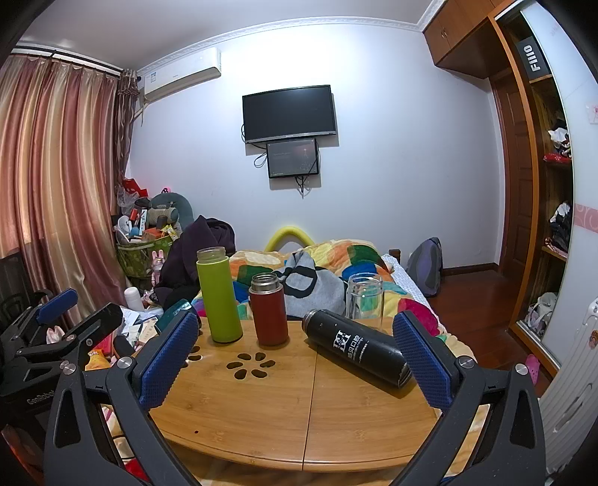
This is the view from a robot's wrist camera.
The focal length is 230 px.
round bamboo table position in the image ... x=299, y=411
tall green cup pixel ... x=218, y=296
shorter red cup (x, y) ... x=268, y=310
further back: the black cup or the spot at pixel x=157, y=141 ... the spot at pixel x=157, y=141
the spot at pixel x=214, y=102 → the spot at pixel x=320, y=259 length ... 1.72 meters
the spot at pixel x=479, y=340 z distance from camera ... 1.02 meters
